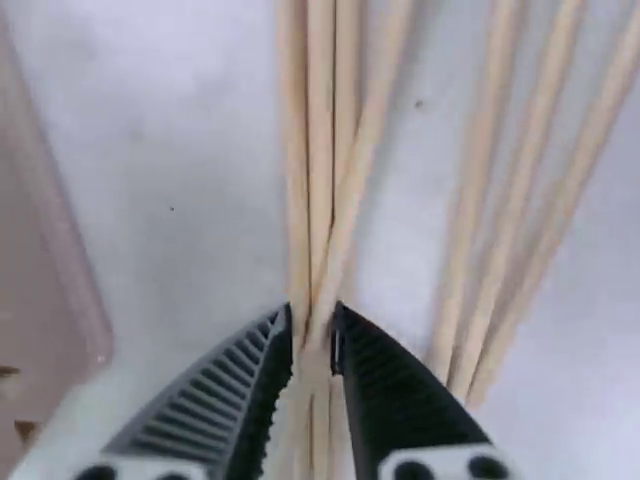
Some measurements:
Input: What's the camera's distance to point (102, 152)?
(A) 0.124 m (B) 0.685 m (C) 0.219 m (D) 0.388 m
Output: A
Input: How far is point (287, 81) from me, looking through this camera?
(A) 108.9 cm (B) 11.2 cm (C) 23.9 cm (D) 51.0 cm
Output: B
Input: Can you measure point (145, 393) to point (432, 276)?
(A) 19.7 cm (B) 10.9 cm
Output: B
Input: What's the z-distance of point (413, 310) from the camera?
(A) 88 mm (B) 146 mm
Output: B
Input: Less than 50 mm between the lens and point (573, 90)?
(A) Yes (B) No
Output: B
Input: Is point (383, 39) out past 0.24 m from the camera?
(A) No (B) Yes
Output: A
